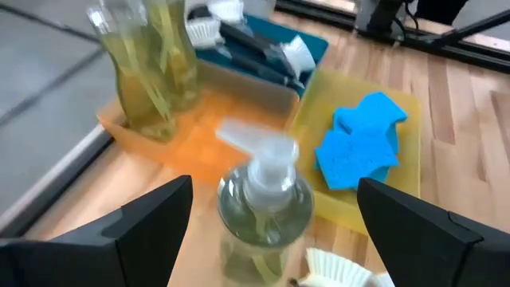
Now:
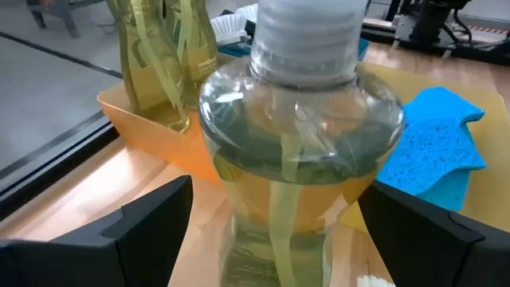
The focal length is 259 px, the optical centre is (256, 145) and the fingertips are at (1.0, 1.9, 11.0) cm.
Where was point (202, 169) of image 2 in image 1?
[193, 170]
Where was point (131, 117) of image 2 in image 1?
[128, 133]
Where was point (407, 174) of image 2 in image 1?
[347, 172]
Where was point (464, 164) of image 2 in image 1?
[385, 164]
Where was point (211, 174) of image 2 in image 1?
[201, 174]
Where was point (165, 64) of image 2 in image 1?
[153, 84]
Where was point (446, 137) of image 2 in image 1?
[376, 143]
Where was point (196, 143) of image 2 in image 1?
[182, 149]
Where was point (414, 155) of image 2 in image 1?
[353, 157]
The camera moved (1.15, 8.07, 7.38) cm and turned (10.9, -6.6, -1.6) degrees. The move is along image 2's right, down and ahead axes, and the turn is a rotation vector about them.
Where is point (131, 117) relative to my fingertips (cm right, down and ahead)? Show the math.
In image 1: (128, 133)
Lens distortion: small
Corrected for the turn = (128, 133) rotated by (-10.9, 6.6, 1.6) degrees = (162, 179)
Parallax in y = 179 - 117 = 62 px
Pixels from centre = 179 - 145 = 34 px
Depth = (focal length * move down - pixels from centre * move ahead) / parallax = (259 * 8.07 - 34 * 7.38) / 62 = (2090.13 - 250.92) / 62 = 1839.21 / 62 = 29.7 cm
Right of the camera = (x - centre x) * depth / focal length = (131 - 256) * 29.7 / 259 = -14.3 cm
Down from the camera = (y - centre y) * depth / focal length = (117 - 145) * 29.7 / 259 = -3.2 cm
From the fingertips = (right, down, depth) - fingertips = (-14.3, -3.2, 29.7) - (1.0, 1.9, 11.0) = (-15.3, -5.1, 18.7) cm
Between the fingers? no
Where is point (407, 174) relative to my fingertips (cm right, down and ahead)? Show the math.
In image 1: (347, 172)
Lens distortion: small
Corrected for the turn = (347, 172) rotated by (-10.9, 6.6, 1.6) degrees = (385, 230)
Parallax in y = 230 - 174 = 56 px
Pixels from centre = 230 - 145 = 85 px
Depth = (focal length * move down - pixels from centre * move ahead) / parallax = (259 * 8.07 - 85 * 7.38) / 56 = (2090.13 - 627.3) / 56 = 1462.83 / 56 = 26.1 cm
Right of the camera: about 15.4 cm
Down from the camera: about 3.0 cm
From the fingertips = (right, down, depth) - fingertips = (15.4, 3.0, 26.1) - (1.0, 1.9, 11.0) = (14.4, 1.1, 15.1) cm
Between the fingers? no
